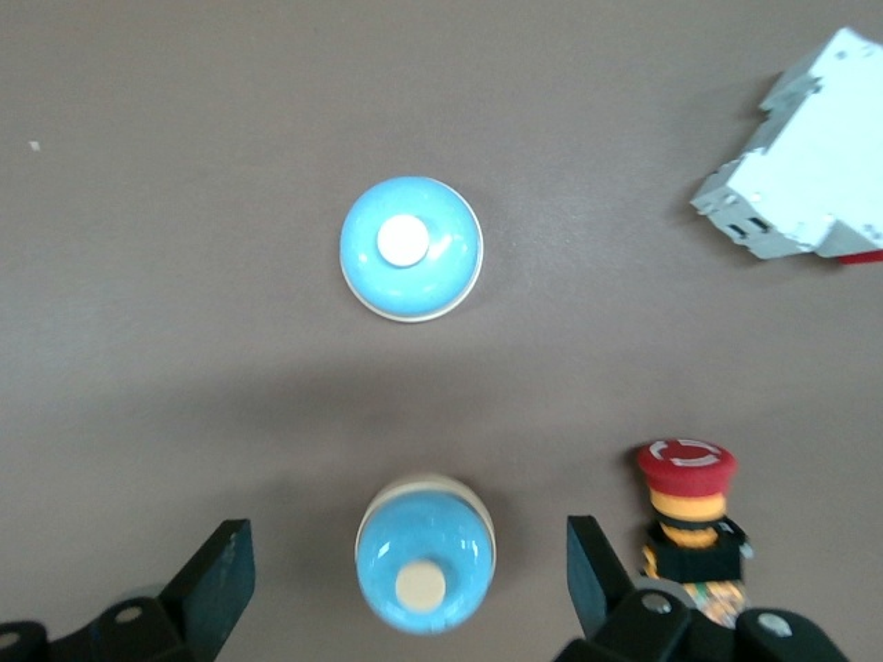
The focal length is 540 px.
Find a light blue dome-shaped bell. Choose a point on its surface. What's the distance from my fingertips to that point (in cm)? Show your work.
Where the fingertips would meet: at (409, 527), depth ≈ 16.4 cm
Light blue dome-shaped bell: at (411, 247), depth ≈ 20.5 cm
Ahead = object depth − fingertip depth = 20.5 − 16.4 = 4.1 cm
Right of the fingertips ≈ -0.2 cm
Down from the fingertips ≈ -9.3 cm
Distance = √(ahead² + right² + down²) = √(4.1² + (-0.2)² + (-9.3)²) = 10.2 cm
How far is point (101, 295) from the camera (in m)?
0.250
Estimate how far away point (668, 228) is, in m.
0.241
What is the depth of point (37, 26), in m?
0.246
